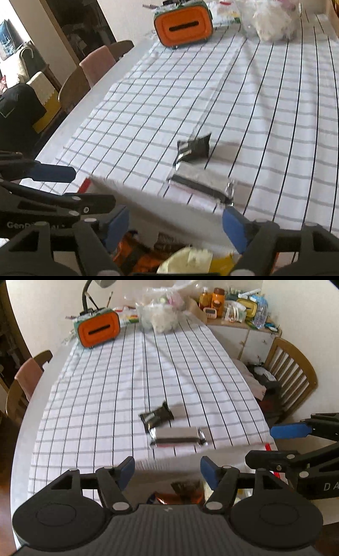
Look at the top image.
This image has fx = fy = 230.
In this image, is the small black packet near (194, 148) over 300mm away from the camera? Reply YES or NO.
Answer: YES
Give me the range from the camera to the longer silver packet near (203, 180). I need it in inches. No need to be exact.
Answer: 14in
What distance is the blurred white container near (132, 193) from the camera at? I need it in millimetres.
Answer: 291mm
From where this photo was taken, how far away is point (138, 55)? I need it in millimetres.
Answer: 843mm
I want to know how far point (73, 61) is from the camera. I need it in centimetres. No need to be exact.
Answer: 226cm
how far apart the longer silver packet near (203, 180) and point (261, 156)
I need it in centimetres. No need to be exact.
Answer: 12cm
